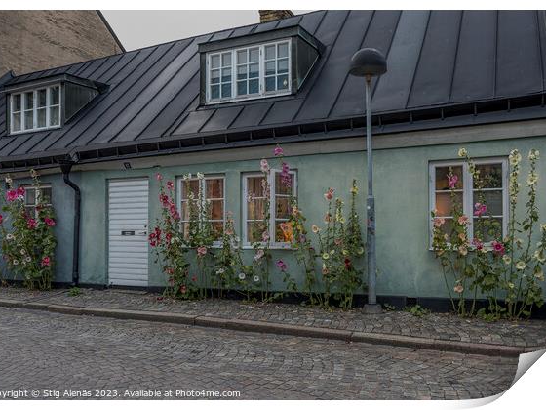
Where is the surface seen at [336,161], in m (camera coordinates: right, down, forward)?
(0.99, -0.67, 7.62)

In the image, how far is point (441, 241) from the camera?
260 inches

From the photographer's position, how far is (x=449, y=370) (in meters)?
4.67

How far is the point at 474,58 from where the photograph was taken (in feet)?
23.7

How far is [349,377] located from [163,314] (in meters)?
3.60

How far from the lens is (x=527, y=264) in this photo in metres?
6.34

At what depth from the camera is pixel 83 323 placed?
707 cm

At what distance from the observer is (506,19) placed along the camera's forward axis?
7.45 m

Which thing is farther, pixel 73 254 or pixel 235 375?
pixel 73 254

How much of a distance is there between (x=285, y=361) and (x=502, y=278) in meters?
3.32

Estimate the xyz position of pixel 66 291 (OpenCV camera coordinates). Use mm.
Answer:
(-3980, 1665, 9500)

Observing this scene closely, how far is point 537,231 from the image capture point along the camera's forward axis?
6281 millimetres

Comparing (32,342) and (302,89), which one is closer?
(32,342)

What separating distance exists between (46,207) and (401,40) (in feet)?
24.9

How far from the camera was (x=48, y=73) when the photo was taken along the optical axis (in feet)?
43.5

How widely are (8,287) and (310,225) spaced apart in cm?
636

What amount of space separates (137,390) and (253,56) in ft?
22.2

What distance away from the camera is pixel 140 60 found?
12.6 metres

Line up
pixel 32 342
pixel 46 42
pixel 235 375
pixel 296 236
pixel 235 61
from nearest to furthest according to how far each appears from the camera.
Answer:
1. pixel 235 375
2. pixel 32 342
3. pixel 296 236
4. pixel 235 61
5. pixel 46 42

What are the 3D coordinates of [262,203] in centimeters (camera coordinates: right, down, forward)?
(-17, -2, 819)

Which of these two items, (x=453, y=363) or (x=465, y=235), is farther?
(x=465, y=235)

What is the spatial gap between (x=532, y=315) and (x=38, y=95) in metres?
11.2

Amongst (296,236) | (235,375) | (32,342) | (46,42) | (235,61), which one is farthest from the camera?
(46,42)
